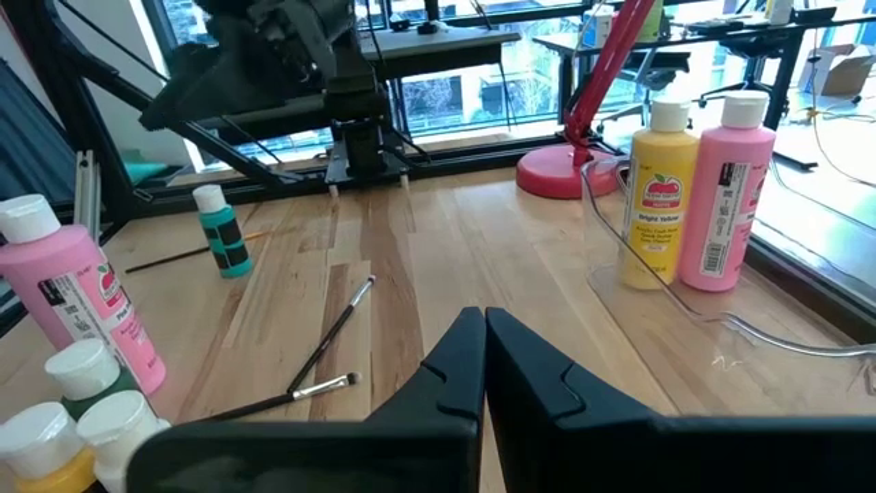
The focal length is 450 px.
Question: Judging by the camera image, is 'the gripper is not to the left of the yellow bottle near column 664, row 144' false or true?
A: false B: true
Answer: A

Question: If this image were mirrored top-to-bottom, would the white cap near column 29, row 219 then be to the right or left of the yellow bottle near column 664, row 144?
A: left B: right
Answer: A

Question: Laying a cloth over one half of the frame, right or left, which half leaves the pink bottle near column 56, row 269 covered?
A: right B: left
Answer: B

